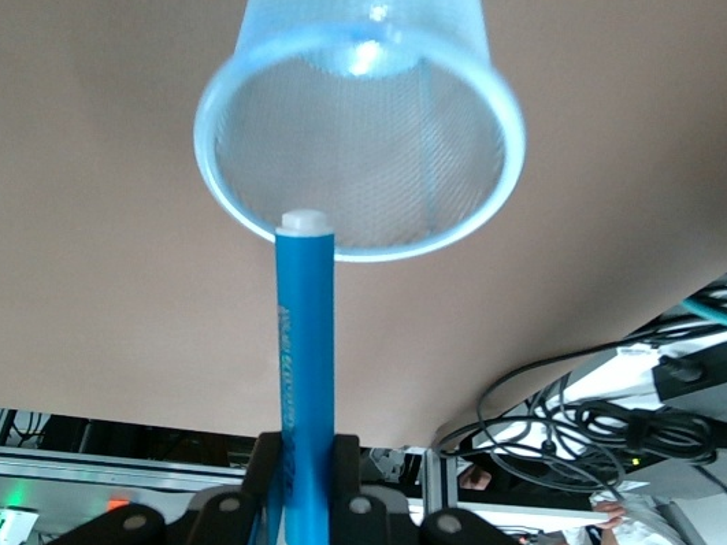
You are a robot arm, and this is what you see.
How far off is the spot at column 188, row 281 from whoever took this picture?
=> Around 38.6 cm.
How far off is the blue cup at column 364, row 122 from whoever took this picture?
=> Around 21.3 cm.
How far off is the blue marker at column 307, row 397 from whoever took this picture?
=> Around 14.0 cm.
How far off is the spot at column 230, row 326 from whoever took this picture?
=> Around 44.8 cm.
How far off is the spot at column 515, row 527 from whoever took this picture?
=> Around 157.9 cm.
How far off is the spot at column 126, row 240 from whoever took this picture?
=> Around 34.2 cm.
